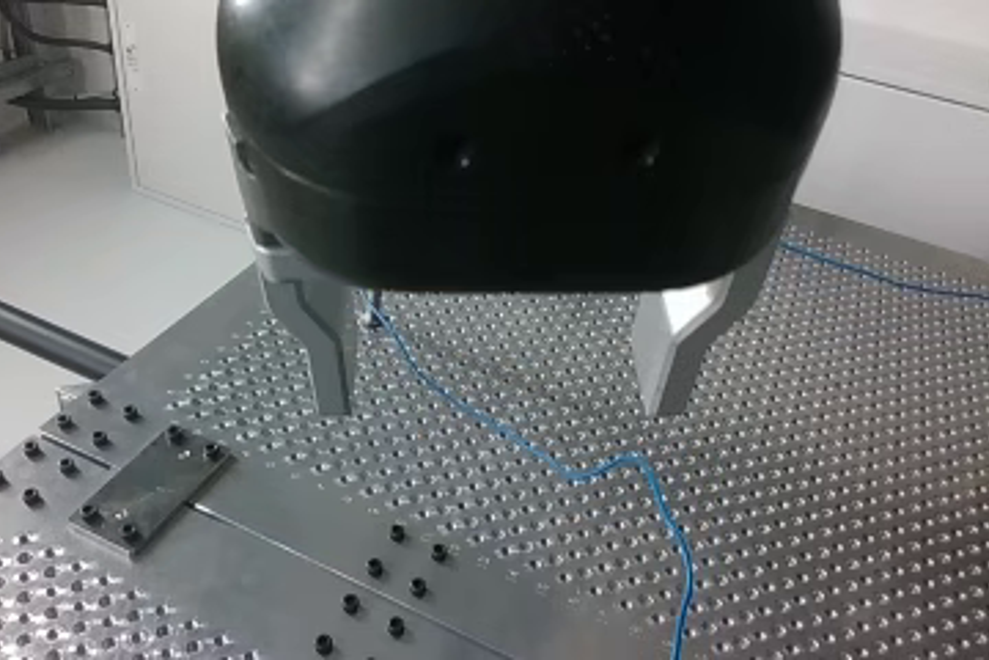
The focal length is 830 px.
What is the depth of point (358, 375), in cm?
65.4
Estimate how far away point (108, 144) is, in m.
2.27
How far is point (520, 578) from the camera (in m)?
0.53
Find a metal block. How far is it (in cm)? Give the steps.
Position in the image: (127, 512)
Opposite edges: (100, 540), (199, 440)
Size in pixels = √((199 - 100)² + (540 - 440)²) = 141 px
Physical size ≈ 9.3 cm
Depth = focal length × physical size / size in pixels = 830 × 9.3 / 141 = 54.7 cm
